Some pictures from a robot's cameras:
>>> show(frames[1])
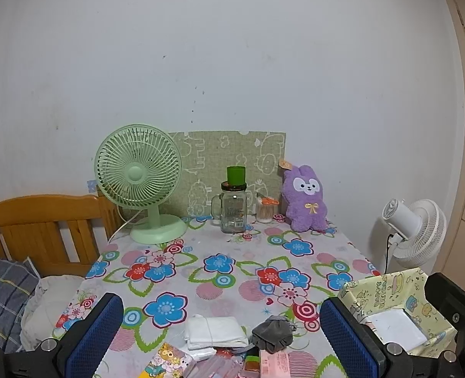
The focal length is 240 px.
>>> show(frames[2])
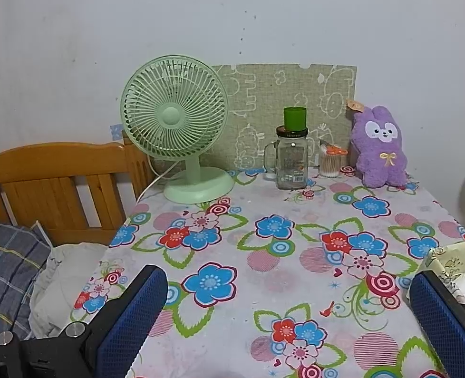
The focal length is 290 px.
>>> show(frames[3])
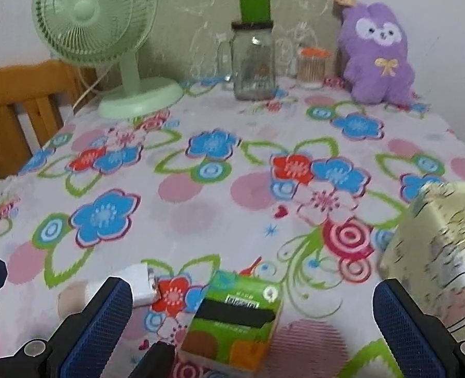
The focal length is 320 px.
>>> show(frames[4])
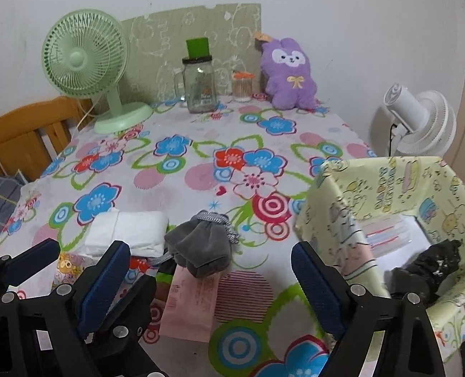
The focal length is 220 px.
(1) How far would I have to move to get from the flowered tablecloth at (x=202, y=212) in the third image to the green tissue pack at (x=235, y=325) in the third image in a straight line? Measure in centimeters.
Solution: 14.9 cm
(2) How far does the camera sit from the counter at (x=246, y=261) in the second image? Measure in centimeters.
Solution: 47.4 cm
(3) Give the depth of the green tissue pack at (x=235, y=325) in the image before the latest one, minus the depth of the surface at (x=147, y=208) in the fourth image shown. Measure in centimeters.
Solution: -8.4 cm
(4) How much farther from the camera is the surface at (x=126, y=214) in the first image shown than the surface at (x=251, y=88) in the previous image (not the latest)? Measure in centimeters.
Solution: 24.3 cm
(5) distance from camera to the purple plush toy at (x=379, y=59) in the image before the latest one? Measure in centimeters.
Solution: 49.0 cm
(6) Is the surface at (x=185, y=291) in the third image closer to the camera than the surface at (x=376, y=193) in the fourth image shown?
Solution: No
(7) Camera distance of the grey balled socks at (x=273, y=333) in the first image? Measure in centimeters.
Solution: 26.5 cm
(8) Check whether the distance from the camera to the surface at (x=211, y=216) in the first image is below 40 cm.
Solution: No
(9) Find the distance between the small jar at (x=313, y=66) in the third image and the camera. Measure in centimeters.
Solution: 56.4 cm
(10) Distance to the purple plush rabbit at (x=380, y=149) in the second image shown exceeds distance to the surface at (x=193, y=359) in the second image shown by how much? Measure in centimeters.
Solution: 33.1 cm
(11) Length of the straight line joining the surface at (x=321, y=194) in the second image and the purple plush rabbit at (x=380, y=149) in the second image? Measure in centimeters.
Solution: 19.0 cm
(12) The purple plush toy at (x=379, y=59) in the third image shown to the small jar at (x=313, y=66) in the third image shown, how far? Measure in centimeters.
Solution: 12.9 cm
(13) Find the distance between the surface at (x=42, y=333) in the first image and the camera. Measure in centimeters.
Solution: 36.4 cm
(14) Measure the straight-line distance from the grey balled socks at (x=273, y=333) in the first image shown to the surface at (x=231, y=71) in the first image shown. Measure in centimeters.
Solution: 71.6 cm
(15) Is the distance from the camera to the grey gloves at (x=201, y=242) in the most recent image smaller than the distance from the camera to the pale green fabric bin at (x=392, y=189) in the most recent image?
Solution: Yes
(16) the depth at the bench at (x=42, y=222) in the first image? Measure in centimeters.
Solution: 71.2 cm
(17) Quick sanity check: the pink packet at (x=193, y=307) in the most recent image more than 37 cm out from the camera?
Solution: No
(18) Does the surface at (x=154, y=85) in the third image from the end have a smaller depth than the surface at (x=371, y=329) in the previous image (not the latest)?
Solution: No
